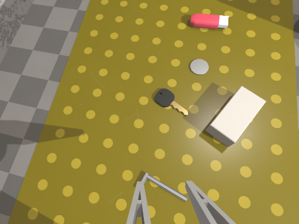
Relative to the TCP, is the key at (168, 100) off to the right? yes
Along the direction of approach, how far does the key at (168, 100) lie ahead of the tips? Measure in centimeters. Approximately 12.6 centimeters.
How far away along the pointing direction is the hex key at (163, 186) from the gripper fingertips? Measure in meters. Roughly 0.070 meters.
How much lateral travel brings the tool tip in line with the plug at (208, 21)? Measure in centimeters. 8.7 centimeters right to line up with the plug at (208, 21).
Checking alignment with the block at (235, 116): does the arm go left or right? For the block at (235, 116), it's right.
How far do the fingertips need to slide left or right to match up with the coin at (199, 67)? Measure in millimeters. Should be 69 millimeters right.
